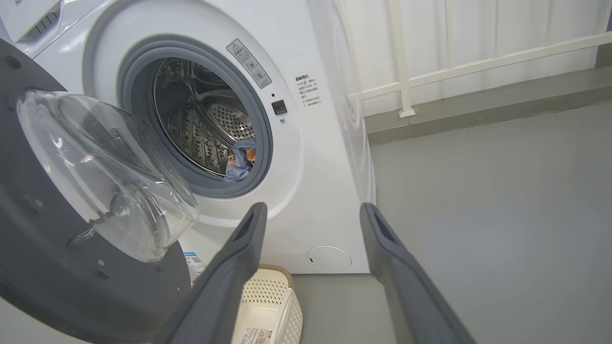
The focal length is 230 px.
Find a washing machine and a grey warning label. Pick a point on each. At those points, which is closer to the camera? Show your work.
Washing machine: pixel (329, 157), depth ≈ 38.6 cm
Grey warning label: pixel (248, 61), depth ≈ 35.0 cm
Compare the depths: 35.0 < 38.6
Closer: grey warning label
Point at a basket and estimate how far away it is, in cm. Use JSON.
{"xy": [272, 295], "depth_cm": 52.8}
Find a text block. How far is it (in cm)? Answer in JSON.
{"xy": [306, 89], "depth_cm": 33.9}
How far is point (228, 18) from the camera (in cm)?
32.2
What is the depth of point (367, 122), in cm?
105.4
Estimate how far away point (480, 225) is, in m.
0.546
